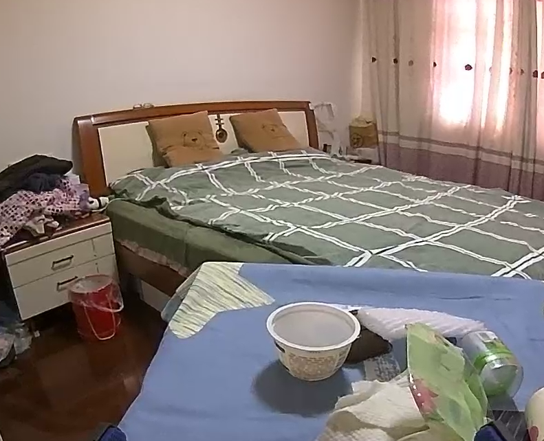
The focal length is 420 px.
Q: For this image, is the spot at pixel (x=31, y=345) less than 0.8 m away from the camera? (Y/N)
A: N
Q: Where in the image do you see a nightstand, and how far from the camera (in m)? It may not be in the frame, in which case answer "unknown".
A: (x=60, y=266), 1.89 m
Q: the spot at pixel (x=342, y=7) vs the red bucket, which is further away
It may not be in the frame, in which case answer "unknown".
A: the spot at pixel (x=342, y=7)
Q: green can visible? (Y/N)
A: Y
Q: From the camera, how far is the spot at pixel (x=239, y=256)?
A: 1.44 m
